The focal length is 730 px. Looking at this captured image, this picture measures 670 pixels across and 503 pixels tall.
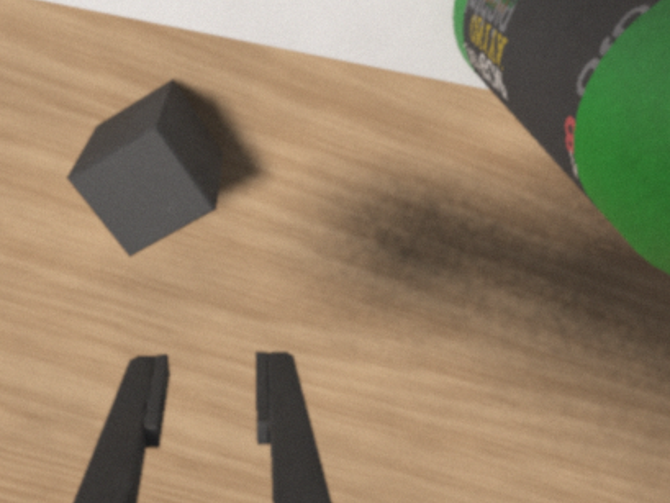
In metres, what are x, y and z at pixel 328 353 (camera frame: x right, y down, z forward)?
(-0.003, 0.045, 0.327)

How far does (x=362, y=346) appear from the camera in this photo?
0.327 m

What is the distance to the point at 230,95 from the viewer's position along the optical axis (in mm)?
265

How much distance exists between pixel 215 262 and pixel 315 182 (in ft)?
0.177

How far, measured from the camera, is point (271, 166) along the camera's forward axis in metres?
0.280

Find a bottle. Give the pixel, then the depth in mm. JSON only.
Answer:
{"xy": [644, 84], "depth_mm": 137}

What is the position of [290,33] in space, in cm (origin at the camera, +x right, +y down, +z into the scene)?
(-1.6, -7.6, 25.6)

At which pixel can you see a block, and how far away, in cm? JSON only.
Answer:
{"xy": [149, 169], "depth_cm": 22.4}

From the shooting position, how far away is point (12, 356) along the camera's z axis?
0.314 metres

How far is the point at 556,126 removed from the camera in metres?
0.171

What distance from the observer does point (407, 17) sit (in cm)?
25.7

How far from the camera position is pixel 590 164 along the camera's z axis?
0.155 meters

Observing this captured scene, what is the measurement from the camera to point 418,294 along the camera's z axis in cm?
31.5
